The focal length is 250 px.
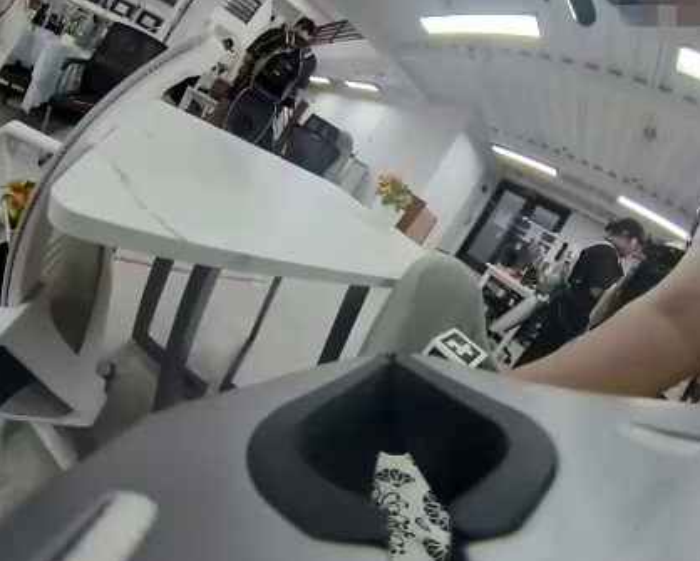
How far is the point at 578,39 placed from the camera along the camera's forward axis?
3.126 feet

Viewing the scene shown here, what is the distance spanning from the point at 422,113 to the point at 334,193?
4264 millimetres

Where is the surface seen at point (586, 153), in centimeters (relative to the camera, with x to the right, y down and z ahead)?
(332.7, -169.2, 231.7)

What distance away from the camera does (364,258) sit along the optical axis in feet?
1.087

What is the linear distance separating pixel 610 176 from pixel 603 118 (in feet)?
4.455

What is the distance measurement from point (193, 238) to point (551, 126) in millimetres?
4167

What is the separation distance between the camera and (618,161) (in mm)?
1947

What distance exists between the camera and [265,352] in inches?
46.06

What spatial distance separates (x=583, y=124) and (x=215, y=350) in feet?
13.387

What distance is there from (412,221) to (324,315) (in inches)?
106.98

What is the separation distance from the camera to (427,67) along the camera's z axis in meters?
2.862

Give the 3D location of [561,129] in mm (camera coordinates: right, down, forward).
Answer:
(2848, -1971, 2287)

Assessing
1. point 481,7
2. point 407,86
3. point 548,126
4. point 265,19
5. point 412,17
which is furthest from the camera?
point 265,19

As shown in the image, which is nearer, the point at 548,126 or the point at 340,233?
the point at 340,233

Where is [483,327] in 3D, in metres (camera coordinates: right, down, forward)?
(0.266, 0.104, 0.475)

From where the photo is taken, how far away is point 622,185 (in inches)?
87.68

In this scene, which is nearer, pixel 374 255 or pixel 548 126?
pixel 374 255

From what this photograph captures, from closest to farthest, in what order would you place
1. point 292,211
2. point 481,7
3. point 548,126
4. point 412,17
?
point 292,211
point 481,7
point 412,17
point 548,126

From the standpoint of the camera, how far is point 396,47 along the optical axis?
2.720 meters

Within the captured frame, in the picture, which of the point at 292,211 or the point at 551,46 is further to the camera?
the point at 551,46

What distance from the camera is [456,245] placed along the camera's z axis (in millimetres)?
4843

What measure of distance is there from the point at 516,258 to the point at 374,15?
3.747 meters

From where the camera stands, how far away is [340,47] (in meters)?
3.690
